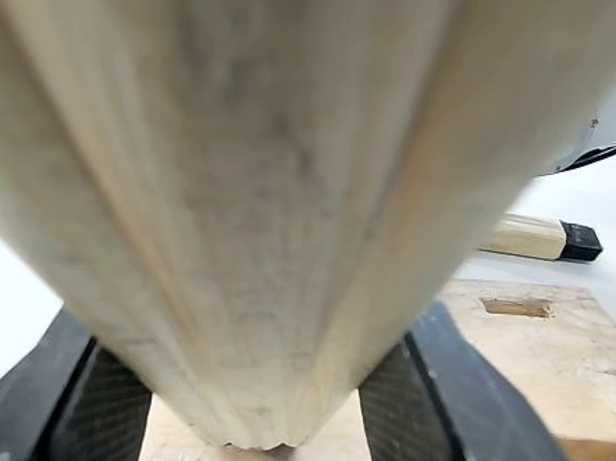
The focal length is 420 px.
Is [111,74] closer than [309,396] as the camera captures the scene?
Yes

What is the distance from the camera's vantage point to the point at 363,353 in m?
0.067

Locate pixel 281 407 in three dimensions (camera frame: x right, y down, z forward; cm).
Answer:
(-0.5, 3.3, 7.7)

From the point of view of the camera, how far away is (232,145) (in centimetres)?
4.1

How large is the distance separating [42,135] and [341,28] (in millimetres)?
29

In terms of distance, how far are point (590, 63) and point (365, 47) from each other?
0.061 ft

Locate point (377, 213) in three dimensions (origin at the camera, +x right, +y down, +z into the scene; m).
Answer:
(0.008, -0.002, 0.050)

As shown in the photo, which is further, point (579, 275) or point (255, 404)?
point (579, 275)

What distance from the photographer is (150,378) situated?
69 millimetres

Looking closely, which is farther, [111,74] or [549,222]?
[549,222]

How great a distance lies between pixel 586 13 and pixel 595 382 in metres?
0.158

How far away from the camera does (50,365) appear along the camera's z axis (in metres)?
0.056

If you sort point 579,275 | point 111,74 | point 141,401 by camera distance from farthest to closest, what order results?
point 579,275 > point 141,401 > point 111,74

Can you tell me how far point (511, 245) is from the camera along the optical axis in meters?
0.353

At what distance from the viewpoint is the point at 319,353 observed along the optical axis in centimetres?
6.5

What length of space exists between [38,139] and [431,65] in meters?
0.036

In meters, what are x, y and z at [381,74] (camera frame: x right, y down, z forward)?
(0.006, -0.014, 0.038)

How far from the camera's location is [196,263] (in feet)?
0.170

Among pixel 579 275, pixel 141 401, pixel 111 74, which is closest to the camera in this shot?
pixel 111 74

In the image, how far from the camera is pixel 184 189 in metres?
0.043

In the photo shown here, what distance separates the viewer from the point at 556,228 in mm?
353

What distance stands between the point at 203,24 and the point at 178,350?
47 mm
